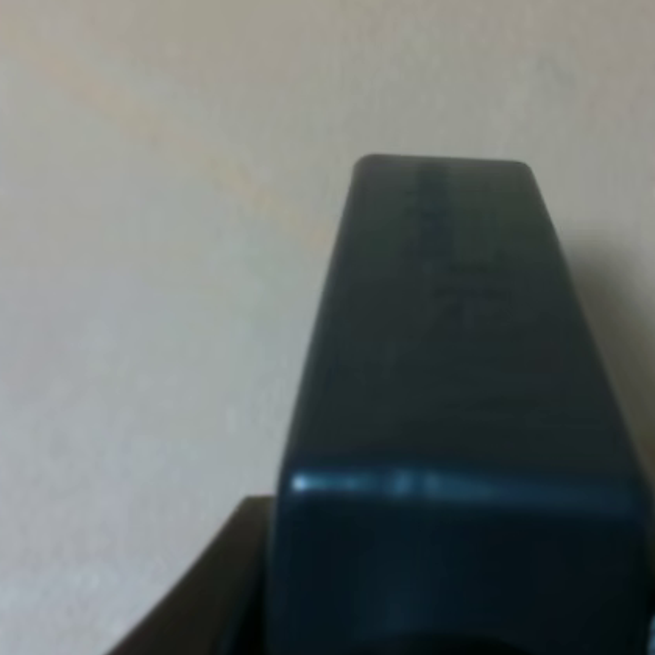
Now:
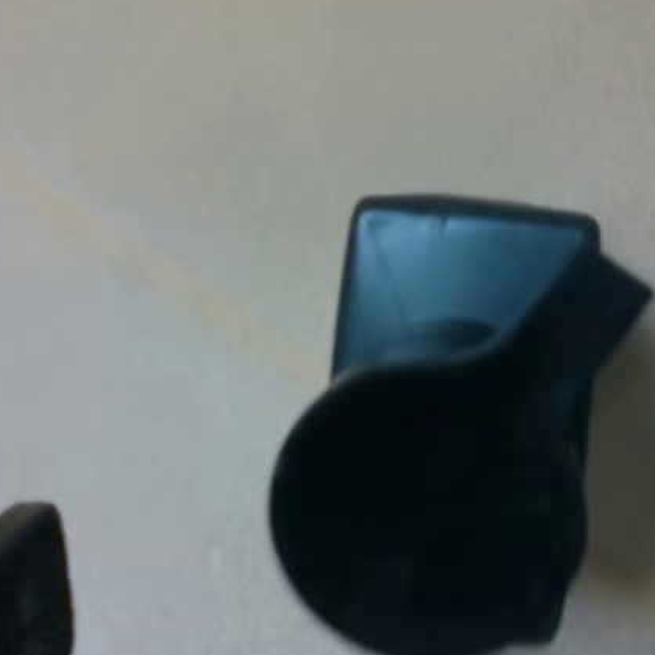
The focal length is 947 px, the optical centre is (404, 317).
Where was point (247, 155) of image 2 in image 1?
[251, 27]
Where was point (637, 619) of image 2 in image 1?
hidden
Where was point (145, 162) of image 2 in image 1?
[154, 36]
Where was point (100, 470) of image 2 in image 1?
[122, 332]
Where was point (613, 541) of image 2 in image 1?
hidden
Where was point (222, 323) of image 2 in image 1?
[232, 191]
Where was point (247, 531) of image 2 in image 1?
[261, 386]
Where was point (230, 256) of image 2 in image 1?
[237, 126]
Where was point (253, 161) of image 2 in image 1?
[257, 33]
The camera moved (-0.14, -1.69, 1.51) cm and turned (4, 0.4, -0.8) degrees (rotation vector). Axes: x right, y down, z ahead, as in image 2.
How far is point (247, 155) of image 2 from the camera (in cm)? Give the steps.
In image 1: (251, 27)
Lens distortion: small
Without the rotation = (251, 27) rotated by (-4, -0.4, 0.8) degrees = (251, 96)
Disparity in y = 96 - 155 = -59 px
Pixels from centre = 96 - 317 = -221 px
Depth = (focal length × move down - pixels from centre × move ahead) / disparity = (947 × (-1.69) - (-221) × 1.51) / (-59) = (-1600.43 - (-333.71)) / (-59) = -1266.72 / (-59) = 21.5 cm
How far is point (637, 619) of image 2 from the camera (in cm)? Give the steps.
In image 1: hidden, so can't triangulate
Estimated depth ≈ 22.2 cm
